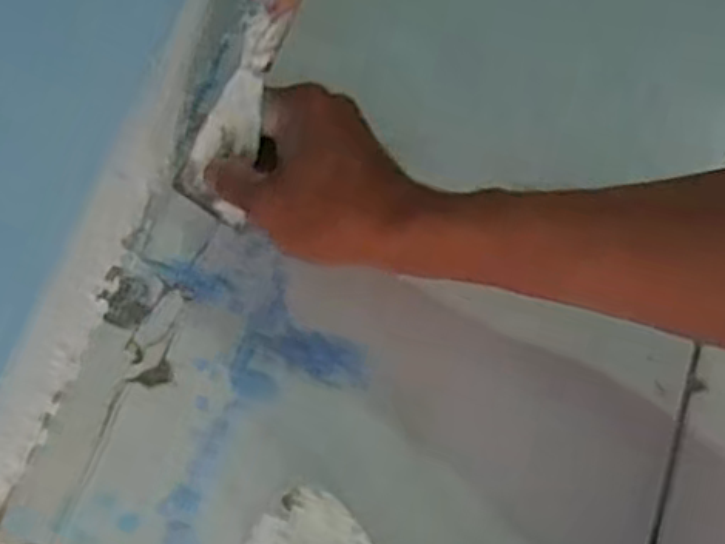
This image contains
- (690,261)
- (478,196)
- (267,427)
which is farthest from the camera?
(267,427)

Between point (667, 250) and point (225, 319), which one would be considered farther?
point (225, 319)

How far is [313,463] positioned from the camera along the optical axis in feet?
1.463

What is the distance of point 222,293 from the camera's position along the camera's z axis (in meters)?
0.483

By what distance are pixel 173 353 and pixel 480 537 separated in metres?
0.176

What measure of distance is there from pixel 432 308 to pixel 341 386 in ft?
0.199

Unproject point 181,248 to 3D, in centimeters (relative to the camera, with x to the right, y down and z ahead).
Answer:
(-9.7, -1.2, 49.3)

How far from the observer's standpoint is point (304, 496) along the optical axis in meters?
0.400

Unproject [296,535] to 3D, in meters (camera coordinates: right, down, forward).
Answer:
(-0.028, 0.112, 0.395)

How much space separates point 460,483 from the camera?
442 mm

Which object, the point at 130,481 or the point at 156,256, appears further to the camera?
the point at 156,256

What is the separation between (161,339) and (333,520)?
138 millimetres

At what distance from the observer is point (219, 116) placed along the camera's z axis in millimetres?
472

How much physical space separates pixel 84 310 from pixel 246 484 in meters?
0.124

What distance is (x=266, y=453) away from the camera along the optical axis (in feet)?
1.476

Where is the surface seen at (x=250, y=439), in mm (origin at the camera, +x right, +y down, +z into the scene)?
(-55, 82, 453)

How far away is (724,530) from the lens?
1.432ft

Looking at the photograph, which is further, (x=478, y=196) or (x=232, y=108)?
(x=232, y=108)

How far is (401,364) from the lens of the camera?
0.466m

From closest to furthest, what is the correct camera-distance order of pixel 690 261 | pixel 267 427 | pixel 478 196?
pixel 690 261 < pixel 478 196 < pixel 267 427

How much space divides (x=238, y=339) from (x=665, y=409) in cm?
21.8

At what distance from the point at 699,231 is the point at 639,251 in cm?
2.4

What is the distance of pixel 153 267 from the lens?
1.603ft
